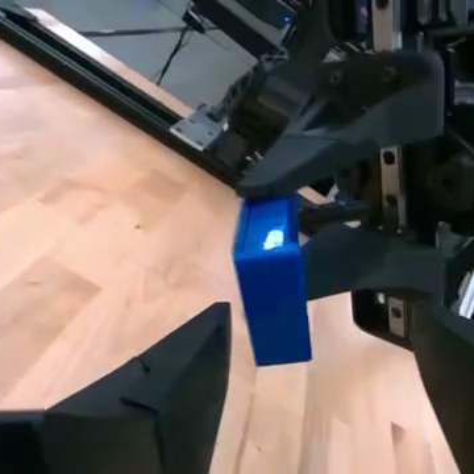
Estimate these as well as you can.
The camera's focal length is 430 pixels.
Please say if the blue rectangular block near (x=266, y=249) is on the left or right of the tool.
Answer:
left
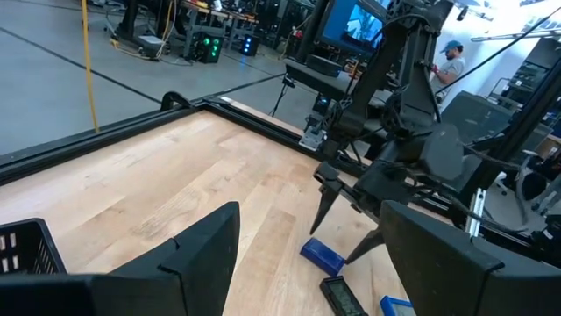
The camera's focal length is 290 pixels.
Please say if the blue rectangular block near (x=316, y=251) is on the left or right of the tool.
Answer:
right
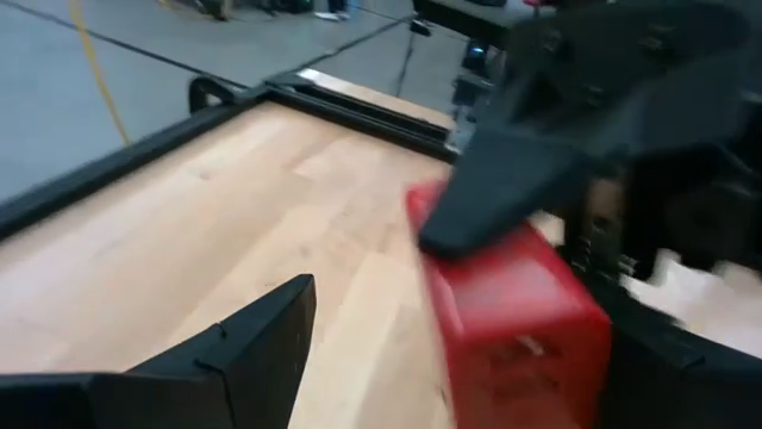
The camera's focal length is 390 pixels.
Please say if the red charger near (x=522, y=321) is on the left or right of the tool.
Answer:
right
